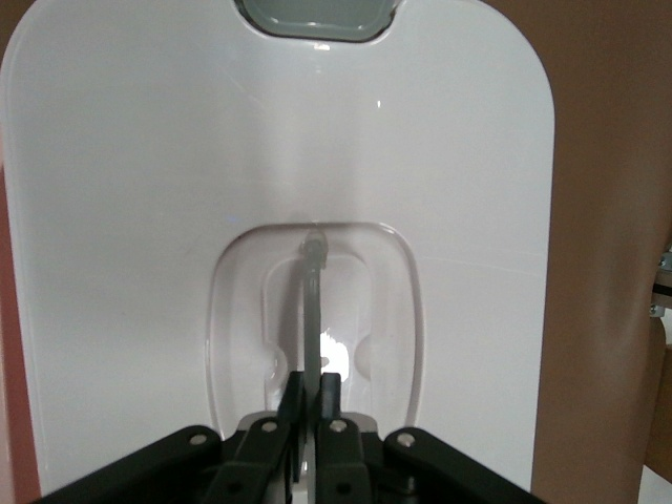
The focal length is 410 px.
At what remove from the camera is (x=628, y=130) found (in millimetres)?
449

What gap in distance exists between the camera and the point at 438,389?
0.22 m

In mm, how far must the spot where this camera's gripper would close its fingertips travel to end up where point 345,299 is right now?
60

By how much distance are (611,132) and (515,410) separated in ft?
1.21

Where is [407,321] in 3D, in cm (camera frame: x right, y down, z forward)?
(3.6, 3.4, 21.5)

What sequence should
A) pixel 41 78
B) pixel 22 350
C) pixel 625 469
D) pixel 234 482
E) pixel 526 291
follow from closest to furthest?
pixel 234 482 → pixel 41 78 → pixel 22 350 → pixel 526 291 → pixel 625 469

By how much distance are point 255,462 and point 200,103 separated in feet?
0.48

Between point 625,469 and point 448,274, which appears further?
point 625,469

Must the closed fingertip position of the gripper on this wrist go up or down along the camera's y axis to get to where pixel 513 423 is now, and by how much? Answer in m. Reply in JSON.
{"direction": "down", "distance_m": 0.033}

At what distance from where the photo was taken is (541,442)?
1.592 feet

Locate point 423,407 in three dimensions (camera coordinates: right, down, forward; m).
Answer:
(0.045, 0.081, 0.218)

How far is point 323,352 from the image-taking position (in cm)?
20.2

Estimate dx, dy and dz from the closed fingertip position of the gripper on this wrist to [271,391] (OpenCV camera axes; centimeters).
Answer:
(-2.2, 0.3, 3.1)

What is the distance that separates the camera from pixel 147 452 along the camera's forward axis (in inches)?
4.14

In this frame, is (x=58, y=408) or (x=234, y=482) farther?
(x=58, y=408)

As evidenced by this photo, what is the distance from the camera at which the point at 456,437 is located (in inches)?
8.76

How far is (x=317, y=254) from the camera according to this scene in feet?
0.64

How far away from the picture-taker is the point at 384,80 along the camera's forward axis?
0.633 feet

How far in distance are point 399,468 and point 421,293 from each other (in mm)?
118

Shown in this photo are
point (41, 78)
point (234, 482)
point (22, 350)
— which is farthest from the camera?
point (22, 350)

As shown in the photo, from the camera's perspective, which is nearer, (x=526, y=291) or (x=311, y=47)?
(x=311, y=47)

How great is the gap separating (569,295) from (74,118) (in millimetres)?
487

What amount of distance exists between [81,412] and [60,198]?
97 mm

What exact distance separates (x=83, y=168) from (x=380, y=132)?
0.435 feet

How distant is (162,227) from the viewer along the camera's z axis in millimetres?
183

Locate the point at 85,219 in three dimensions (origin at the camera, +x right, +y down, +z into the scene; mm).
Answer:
(-110, -16, 175)

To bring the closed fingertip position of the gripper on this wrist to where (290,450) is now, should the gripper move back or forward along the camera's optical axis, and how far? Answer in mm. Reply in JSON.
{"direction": "back", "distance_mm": 45}
